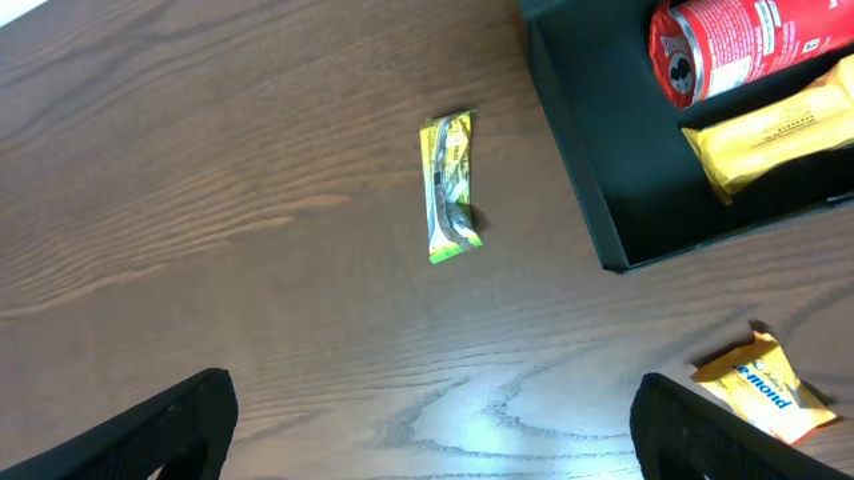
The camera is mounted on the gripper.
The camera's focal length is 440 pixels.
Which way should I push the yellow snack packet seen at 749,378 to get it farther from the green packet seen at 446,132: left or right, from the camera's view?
right
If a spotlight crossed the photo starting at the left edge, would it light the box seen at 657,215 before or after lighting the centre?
after
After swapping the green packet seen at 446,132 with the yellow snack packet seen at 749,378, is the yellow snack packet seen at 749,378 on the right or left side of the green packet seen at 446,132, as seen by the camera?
left
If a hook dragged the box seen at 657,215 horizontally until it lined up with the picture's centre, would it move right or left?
left
